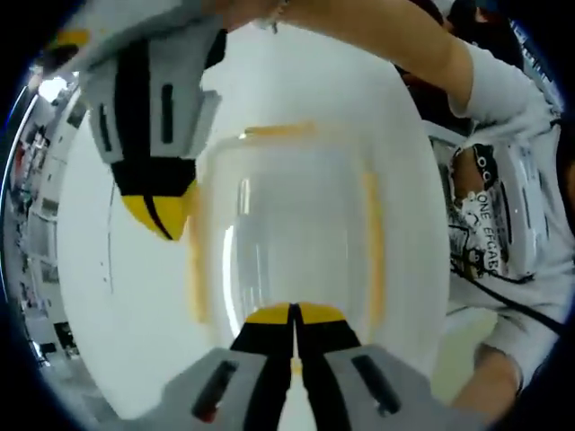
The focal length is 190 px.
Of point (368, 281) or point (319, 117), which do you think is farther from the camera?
point (319, 117)

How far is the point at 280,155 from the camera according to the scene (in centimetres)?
22.4

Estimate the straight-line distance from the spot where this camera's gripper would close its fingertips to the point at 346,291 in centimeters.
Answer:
10.0

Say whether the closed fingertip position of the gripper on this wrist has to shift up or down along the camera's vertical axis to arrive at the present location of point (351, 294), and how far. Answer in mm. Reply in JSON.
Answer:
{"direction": "down", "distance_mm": 39}

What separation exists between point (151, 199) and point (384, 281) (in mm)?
229

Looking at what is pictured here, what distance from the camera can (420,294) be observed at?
181 millimetres

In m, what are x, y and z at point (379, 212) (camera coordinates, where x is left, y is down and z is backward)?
(-0.102, -0.003, -0.202)

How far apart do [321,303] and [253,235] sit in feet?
0.356

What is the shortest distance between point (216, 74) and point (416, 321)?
1.687 feet

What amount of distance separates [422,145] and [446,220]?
111 millimetres

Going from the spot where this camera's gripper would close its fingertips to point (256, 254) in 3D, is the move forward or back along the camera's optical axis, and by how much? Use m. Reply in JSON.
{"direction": "forward", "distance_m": 0.084}

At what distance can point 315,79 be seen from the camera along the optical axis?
24.1 centimetres

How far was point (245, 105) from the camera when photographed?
0.798 feet

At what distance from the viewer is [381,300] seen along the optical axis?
0.187m

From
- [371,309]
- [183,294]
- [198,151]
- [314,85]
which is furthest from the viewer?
[314,85]

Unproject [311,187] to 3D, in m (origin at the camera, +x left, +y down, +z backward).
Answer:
(-0.023, -0.031, -0.214)

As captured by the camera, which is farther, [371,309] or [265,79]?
[265,79]

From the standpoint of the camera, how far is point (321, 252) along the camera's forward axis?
20.2cm

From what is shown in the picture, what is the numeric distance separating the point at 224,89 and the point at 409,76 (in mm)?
621

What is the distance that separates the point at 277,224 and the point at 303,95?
0.618 ft

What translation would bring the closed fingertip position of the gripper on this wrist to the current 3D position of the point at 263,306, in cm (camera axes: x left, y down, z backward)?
(2.9, 5.6, -7.4)

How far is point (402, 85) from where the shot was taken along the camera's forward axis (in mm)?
228

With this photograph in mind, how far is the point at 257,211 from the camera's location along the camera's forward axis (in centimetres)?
21.6

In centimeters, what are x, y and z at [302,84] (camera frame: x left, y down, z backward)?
(-1.7, -19.9, -24.1)

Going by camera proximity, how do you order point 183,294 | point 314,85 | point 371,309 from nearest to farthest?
point 371,309
point 183,294
point 314,85

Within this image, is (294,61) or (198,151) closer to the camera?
(198,151)

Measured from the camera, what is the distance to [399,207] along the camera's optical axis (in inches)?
7.91
